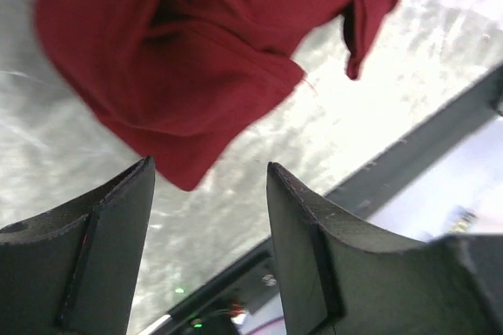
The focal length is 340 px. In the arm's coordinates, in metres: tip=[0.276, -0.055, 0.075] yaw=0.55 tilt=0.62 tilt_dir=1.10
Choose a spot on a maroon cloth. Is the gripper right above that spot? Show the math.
Maroon cloth: at (173, 21)
Spot straight below the gripper: (183, 138)
Error right in the picture ~ 0.005 m (measured in the arm's xy plane; from this camera angle, the point appears left of the landing spot)
Error up in the picture ~ 0.054 m
Picture right, in the arm's axes = (cos(yaw), sin(yaw)) = (cos(0.55), sin(0.55)) = (0.853, 0.523)
Picture up, in the arm's axes = (-sin(yaw), cos(yaw)) = (-0.523, 0.853)
Move = error right * picture right + error up * picture up = 0.005 * (0.853, 0.523) + 0.054 * (-0.523, 0.853) = (-0.024, 0.049) m
New position = tip + move = (0.276, -0.055) + (-0.024, 0.049) = (0.252, -0.006) m
Length of the move = sqrt((-0.024)**2 + 0.049**2) = 0.055 m
Lined up (within 0.02 m)? 0.055 >= 0.02, so no
